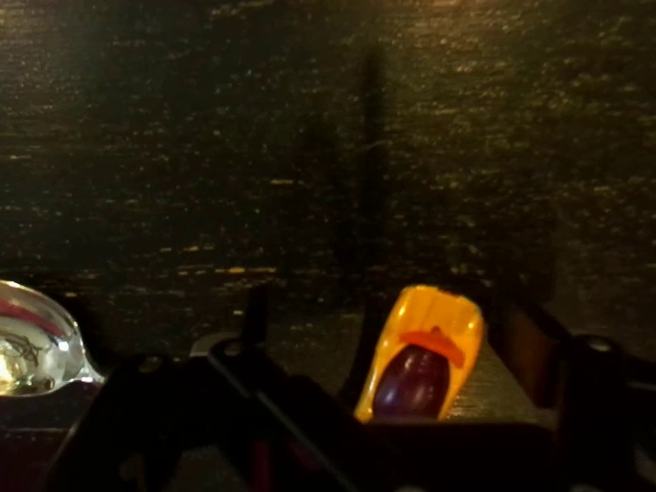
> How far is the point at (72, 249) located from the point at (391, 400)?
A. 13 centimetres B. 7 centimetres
A.
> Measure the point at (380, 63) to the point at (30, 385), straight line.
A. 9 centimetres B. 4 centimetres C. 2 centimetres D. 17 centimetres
D.
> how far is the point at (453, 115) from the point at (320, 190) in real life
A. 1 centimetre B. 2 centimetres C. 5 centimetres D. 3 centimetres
C.
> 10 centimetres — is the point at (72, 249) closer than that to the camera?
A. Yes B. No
B.
